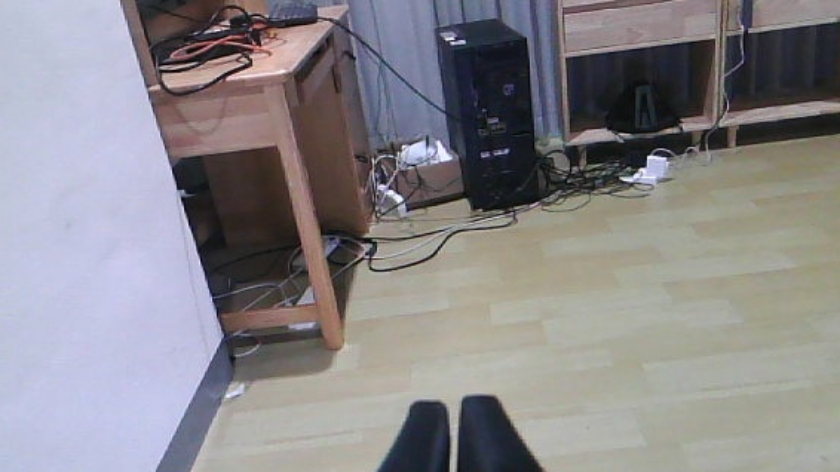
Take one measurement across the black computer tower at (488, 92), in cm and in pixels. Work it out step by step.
Actual size ≈ 69.5 cm
Edges: (479, 21), (504, 206)
Size in the image = √((504 - 479)² + (206 - 21)²) = 187 px
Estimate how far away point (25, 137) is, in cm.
112.4
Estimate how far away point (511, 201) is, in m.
2.67
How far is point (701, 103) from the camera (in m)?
2.97
